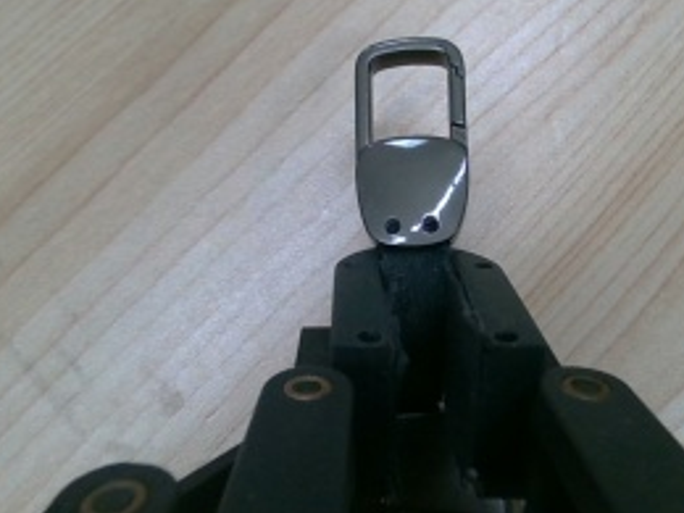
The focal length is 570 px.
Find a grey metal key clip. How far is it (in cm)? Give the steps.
Position in the image: (411, 167)
Opposite edges: (411, 38), (411, 245)
Span in the image = 245 - 38 = 207 px
True span ≈ 3.5 cm
Depth = focal length × true span / span in the image = 570 × 3.5 / 207 = 9.6 cm
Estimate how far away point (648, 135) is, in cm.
13.6
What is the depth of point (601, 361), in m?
0.13
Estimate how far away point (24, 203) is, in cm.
13.7
